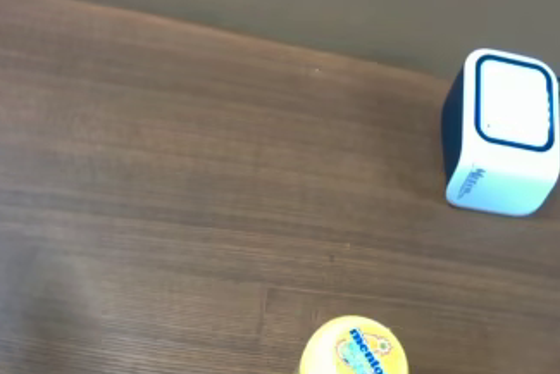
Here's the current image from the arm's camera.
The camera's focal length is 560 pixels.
**how long is the thing, the white box-shaped scanner at (x=500, y=114)**
0.139 meters

**How wide does the white box-shaped scanner at (x=500, y=114) measure?**
0.099 meters

**From where this photo was taken, how far away is the white box-shaped scanner at (x=500, y=114)?**
0.468 meters

